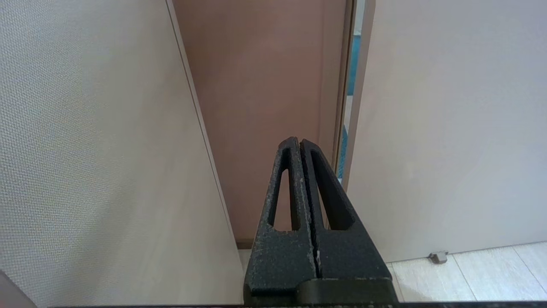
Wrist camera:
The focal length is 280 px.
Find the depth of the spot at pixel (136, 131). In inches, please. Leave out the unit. 12.1
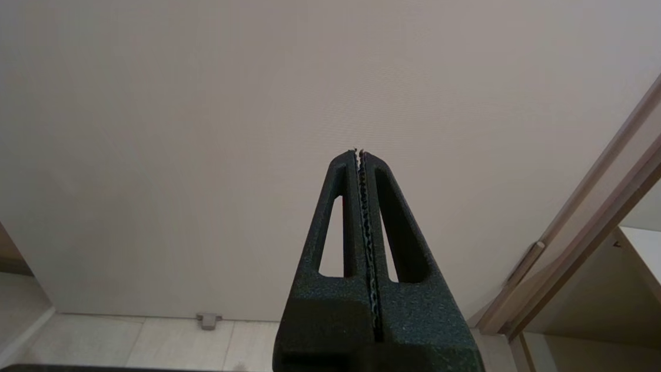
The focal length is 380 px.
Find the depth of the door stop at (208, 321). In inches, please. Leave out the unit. 32.6
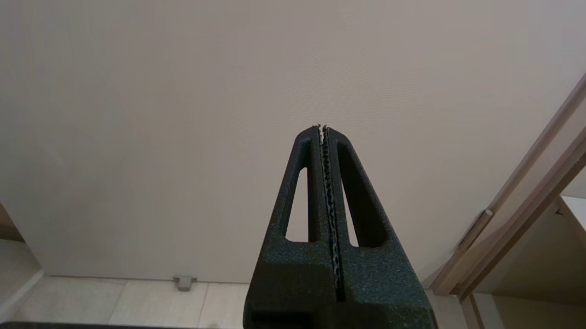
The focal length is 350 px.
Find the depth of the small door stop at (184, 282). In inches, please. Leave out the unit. 33.0
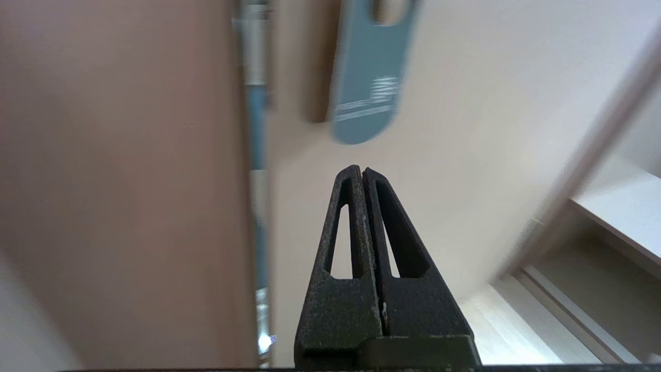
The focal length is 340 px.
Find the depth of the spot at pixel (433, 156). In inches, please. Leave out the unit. 23.2
